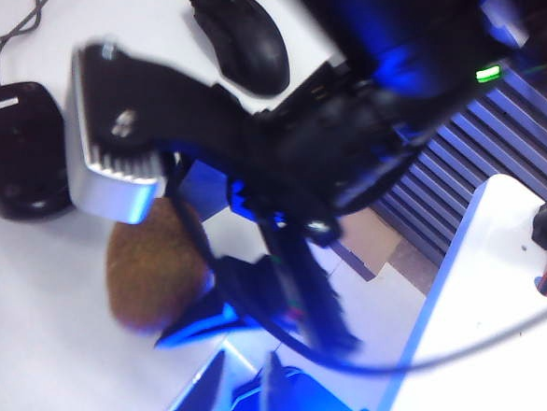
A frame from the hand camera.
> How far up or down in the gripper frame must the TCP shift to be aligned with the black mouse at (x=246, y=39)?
15 millimeters up.
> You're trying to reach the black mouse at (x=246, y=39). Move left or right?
Left.
